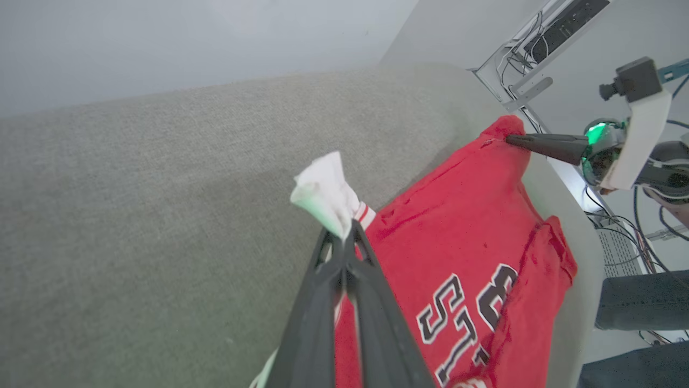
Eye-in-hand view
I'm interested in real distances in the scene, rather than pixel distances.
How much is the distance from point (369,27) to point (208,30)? Approximately 10.4 inches
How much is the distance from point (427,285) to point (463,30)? Approximately 24.8 inches
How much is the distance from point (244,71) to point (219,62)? Approximately 1.6 inches
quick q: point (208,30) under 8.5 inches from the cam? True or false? False
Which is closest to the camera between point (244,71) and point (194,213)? Point (194,213)
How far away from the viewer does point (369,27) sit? Approximately 18.1 inches
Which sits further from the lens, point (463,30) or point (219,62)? Point (463,30)
